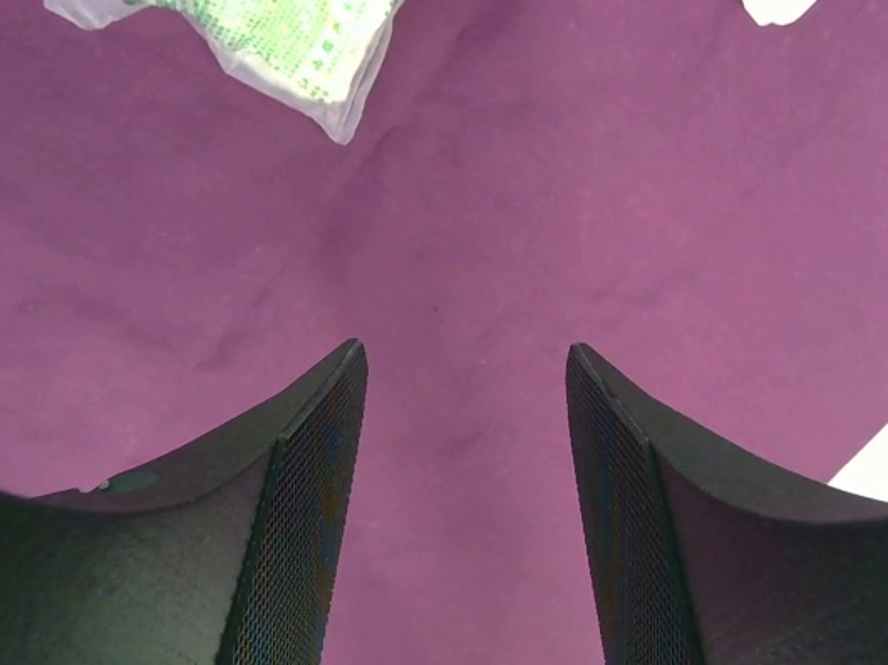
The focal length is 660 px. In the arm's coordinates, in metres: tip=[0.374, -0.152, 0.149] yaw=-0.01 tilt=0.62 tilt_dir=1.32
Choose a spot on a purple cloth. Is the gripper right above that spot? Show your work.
Purple cloth: pixel (677, 186)
Going straight down, the gripper lands at: (415, 234)
Offset right in the picture ≈ 0.118 m
Offset up in the picture ≈ 0.018 m
Picture right, in the arm's axes = (cos(yaw), sin(yaw)) = (cos(-0.01), sin(-0.01)) = (1.000, -0.010)
Picture up, in the arm's axes = (-sin(yaw), cos(yaw)) = (0.010, 1.000)
Move = offset right × picture right + offset up × picture up = 0.118 × (1.000, -0.010) + 0.018 × (0.010, 1.000) = (0.118, 0.017) m
Goal = tip + move = (0.374, -0.152) + (0.118, 0.017) = (0.492, -0.135) m
Length of the move = √(0.118² + 0.017²) = 0.119 m
Lined up (within 0.02 m)? 0.119 ≥ 0.02, so no
